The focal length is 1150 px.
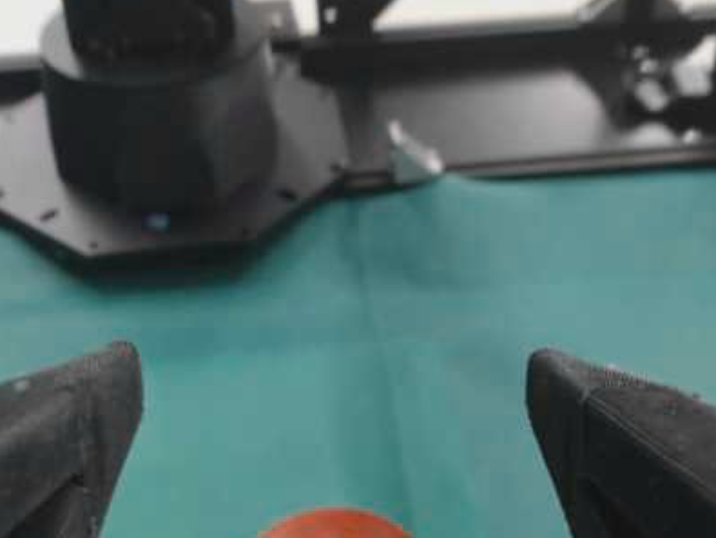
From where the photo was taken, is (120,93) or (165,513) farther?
(120,93)

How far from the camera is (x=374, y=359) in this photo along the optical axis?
22.07 inches

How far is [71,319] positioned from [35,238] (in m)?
0.067

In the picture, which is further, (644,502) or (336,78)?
(336,78)

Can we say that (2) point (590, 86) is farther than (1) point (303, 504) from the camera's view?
Yes

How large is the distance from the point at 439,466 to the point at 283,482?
0.069 meters

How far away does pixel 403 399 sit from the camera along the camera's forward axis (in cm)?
53.9

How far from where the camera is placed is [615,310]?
0.593 m

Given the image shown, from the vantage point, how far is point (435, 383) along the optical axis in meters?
0.548

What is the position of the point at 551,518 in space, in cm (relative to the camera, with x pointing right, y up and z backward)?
(8.2, -10.6, -48.6)

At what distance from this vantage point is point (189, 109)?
0.611 metres

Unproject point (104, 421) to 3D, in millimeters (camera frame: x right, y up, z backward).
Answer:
(-32, -19, -142)

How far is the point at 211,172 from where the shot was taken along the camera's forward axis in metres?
0.630

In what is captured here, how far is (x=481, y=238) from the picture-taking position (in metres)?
0.637

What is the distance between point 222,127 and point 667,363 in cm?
26.3

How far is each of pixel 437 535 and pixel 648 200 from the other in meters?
0.275

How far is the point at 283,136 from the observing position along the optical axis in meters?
0.690

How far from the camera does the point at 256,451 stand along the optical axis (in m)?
0.511

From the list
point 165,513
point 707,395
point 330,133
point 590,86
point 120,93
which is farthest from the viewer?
point 590,86

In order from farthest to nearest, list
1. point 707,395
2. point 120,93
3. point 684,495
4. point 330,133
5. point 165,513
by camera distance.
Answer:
point 330,133, point 120,93, point 707,395, point 165,513, point 684,495

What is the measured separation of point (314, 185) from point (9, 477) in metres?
0.549

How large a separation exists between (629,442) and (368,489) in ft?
1.263

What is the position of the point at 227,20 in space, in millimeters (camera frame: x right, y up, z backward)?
(-71, 134, -628)
